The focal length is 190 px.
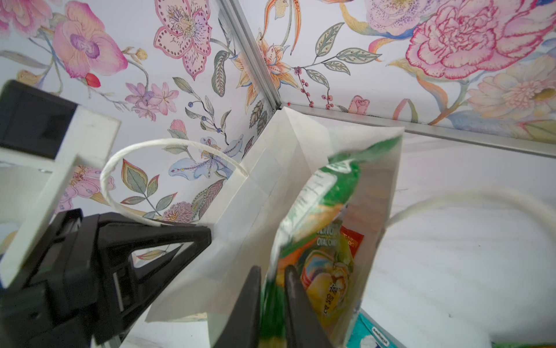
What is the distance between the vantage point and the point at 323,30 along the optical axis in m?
0.41

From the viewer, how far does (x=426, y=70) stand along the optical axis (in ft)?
1.19

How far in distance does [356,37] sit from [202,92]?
0.36 meters

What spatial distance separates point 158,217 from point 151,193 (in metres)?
0.07

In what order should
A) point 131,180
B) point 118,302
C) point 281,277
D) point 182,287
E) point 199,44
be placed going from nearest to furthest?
point 281,277, point 118,302, point 182,287, point 131,180, point 199,44

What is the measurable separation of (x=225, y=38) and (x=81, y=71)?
0.30 m

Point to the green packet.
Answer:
(325,193)

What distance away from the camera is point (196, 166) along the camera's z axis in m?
0.53

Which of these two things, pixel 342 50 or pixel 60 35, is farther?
pixel 342 50

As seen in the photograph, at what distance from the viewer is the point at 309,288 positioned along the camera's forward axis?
0.11m

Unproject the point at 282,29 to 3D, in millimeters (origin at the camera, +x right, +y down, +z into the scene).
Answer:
(28, -297, 455)

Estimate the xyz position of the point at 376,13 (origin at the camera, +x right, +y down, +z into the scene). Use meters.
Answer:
(0.185, -0.246, 0.337)

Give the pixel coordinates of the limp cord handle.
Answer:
(168, 141)

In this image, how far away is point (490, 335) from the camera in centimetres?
24.5

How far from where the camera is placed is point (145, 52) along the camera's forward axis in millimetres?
377

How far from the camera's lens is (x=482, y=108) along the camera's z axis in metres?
0.36

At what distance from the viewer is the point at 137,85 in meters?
0.38

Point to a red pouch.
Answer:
(354, 241)

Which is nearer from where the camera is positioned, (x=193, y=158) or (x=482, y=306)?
(x=482, y=306)

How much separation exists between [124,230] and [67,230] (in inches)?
1.56
